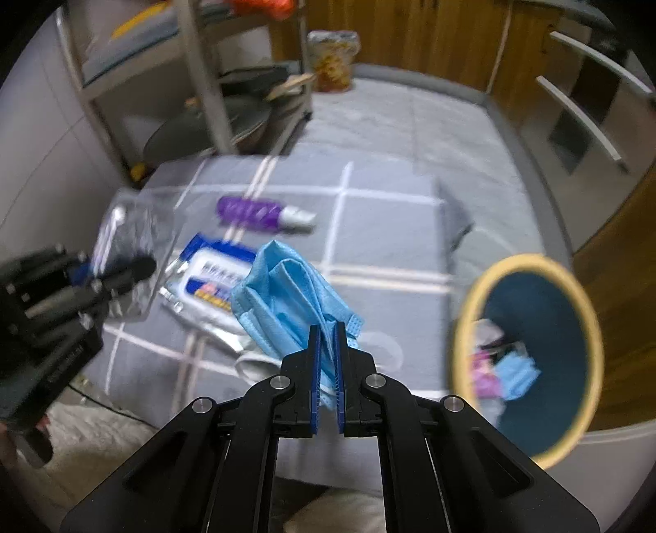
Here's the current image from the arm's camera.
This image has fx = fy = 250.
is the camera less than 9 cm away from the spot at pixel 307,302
No

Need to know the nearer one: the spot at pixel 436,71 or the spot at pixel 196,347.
Going with the spot at pixel 196,347.

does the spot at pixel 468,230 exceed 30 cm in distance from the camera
Yes

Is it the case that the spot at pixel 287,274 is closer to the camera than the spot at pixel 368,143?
Yes

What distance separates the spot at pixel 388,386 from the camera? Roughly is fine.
7 cm or so.

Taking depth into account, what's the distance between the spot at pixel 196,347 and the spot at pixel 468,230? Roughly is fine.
Roughly 47 cm.

